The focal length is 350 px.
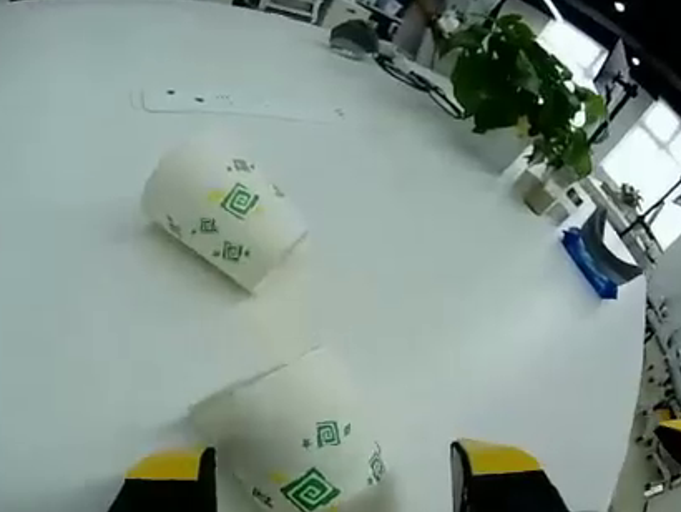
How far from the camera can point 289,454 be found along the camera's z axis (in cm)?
10.4

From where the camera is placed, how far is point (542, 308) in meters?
0.391

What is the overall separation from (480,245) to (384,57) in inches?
28.53

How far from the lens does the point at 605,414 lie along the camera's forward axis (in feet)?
1.066

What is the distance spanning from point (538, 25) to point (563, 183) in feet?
19.302

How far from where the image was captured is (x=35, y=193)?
172 mm

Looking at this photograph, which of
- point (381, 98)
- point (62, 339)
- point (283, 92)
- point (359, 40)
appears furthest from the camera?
point (359, 40)

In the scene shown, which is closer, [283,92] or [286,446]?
[286,446]

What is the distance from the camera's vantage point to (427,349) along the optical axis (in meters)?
0.251

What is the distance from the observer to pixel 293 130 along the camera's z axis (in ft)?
1.207

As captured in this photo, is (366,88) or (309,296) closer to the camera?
(309,296)

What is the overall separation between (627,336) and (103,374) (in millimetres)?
838

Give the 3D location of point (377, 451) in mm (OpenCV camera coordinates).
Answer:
(15, 78, 124)

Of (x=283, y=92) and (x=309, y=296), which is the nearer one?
(x=309, y=296)

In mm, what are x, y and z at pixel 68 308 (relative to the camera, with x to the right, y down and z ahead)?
(-146, 25, 146)

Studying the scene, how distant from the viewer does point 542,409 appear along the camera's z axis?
0.885 ft

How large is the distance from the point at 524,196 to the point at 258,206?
2.091ft

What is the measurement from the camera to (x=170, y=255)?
20.0cm

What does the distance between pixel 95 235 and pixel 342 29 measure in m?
0.747

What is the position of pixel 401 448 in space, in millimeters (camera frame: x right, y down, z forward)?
(37, 115, 187)

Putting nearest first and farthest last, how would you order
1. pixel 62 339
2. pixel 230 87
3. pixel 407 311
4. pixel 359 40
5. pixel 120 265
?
pixel 62 339 < pixel 120 265 < pixel 407 311 < pixel 230 87 < pixel 359 40

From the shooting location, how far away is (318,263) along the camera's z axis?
10.02 inches

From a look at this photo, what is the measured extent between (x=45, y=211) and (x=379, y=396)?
0.252 meters
